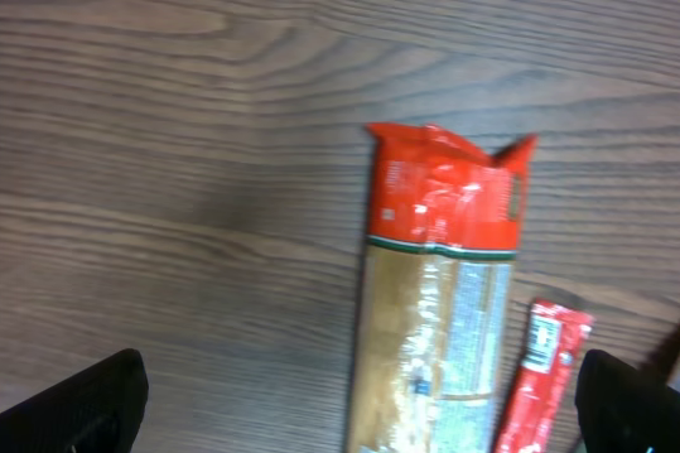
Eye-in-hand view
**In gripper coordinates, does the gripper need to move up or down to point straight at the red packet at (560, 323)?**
down

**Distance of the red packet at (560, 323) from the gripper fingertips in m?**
0.202 m

